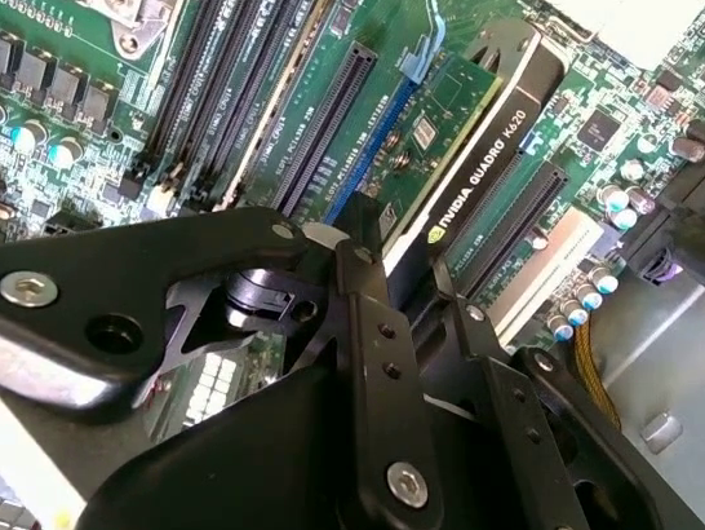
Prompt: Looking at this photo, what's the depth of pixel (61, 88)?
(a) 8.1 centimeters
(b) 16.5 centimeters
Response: (b) 16.5 centimeters

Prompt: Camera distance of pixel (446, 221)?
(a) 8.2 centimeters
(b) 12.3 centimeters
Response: (b) 12.3 centimeters

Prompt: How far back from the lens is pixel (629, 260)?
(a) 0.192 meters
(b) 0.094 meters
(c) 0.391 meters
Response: (a) 0.192 meters

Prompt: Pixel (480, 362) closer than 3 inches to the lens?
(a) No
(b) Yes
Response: (a) No

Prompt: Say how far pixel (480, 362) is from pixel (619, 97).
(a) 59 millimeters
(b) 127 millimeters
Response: (b) 127 millimeters

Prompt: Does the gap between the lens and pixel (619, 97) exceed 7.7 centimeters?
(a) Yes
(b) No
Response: (a) Yes

